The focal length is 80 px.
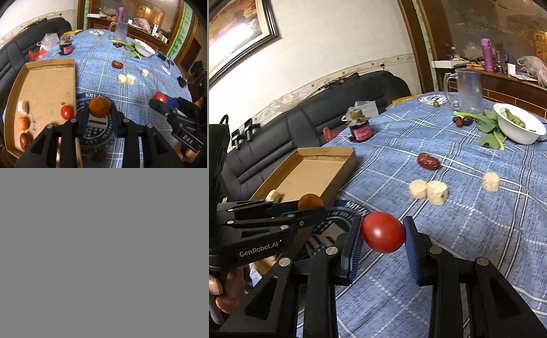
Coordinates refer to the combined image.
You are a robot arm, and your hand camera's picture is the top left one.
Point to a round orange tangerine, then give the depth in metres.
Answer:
(100, 107), 0.101 metres

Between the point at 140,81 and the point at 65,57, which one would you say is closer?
the point at 140,81

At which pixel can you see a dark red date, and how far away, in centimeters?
(117, 64), 27.8 centimeters

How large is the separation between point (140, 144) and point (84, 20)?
170.7 centimetres

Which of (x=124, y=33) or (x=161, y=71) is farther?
(x=124, y=33)

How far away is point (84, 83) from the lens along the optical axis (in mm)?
233

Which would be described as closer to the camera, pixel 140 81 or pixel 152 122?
pixel 152 122

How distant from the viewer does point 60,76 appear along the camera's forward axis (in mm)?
230

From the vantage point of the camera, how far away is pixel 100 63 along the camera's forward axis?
0.294 meters

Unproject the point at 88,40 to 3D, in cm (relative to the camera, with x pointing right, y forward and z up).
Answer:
(-6.2, 40.8, 25.5)

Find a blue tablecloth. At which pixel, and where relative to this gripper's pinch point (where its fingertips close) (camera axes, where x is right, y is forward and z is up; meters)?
[98, 60], offset (-0.004, 0.167, 0.127)

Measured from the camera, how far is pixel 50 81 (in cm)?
21.0

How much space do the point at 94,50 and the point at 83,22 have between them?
4.361ft

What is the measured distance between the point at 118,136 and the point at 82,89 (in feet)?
0.561

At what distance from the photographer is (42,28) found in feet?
2.101

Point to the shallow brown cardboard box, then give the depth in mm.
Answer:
[42, 82], 202 mm

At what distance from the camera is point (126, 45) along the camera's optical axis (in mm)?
415

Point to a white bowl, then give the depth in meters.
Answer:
[145,50], 0.347 meters

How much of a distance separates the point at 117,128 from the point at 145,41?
3.445 feet

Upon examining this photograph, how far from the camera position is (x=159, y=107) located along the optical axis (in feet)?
0.310

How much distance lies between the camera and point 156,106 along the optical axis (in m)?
0.100

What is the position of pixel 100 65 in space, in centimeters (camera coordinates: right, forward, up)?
(0.1, 29.1, 7.1)
